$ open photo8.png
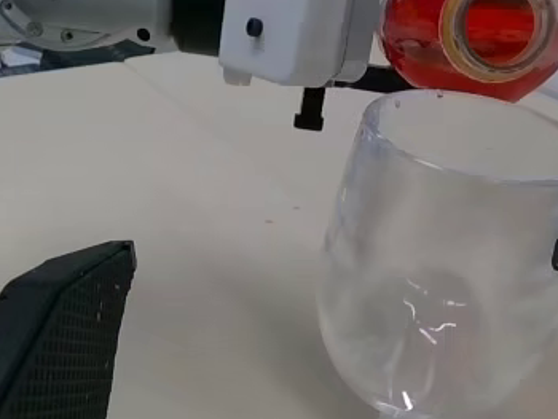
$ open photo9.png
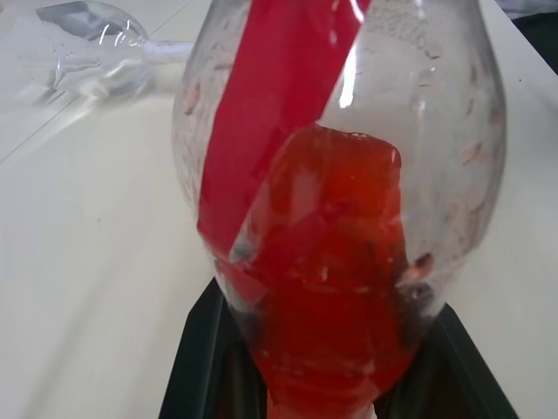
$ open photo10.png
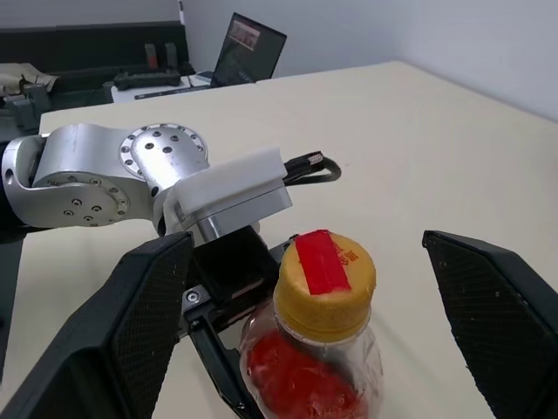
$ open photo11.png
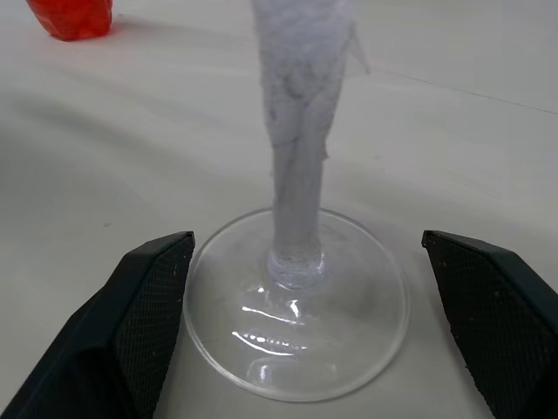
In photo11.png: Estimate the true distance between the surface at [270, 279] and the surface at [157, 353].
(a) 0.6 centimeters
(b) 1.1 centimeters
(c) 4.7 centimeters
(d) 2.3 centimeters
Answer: c
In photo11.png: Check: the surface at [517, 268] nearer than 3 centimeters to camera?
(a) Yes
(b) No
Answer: b
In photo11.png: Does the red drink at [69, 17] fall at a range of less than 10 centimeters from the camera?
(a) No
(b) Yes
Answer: a
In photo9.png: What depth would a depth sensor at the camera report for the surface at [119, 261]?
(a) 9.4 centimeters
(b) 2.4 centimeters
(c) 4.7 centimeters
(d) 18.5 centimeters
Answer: d
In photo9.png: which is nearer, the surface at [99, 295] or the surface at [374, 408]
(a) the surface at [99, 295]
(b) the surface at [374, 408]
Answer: b
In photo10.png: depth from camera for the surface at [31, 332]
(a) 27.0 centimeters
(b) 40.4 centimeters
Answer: a
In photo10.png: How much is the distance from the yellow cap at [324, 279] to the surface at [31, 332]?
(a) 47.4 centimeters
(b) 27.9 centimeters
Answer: b
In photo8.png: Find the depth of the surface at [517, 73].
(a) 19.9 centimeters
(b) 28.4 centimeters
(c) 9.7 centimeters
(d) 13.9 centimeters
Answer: a
